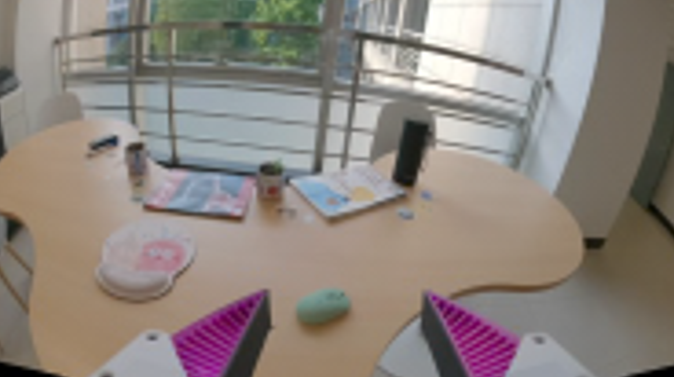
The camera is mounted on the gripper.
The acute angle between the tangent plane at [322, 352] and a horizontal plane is 0°.
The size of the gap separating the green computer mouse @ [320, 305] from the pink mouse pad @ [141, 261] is 0.245 metres.
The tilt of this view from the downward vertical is 60°.
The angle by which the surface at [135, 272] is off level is 14°.
